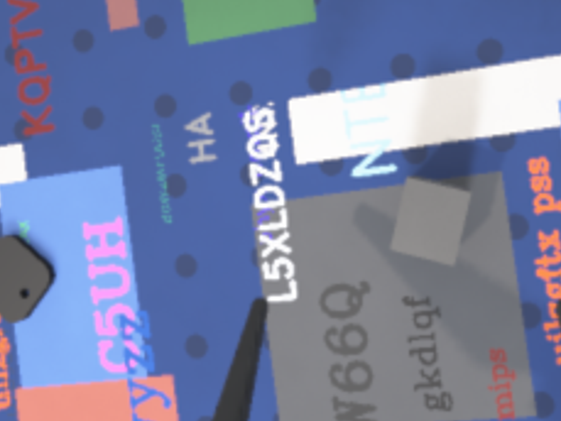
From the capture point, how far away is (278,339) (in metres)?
0.19

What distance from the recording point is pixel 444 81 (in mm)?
159

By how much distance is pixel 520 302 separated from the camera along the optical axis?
157 mm

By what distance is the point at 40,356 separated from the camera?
0.22m

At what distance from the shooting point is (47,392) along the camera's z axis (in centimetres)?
22.1

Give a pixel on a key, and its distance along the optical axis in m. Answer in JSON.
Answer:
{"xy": [6, 272], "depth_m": 0.219}

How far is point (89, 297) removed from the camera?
0.21 metres

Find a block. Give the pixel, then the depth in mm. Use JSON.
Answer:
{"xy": [429, 219], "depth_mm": 142}

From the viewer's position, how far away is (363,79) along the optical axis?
0.17 metres
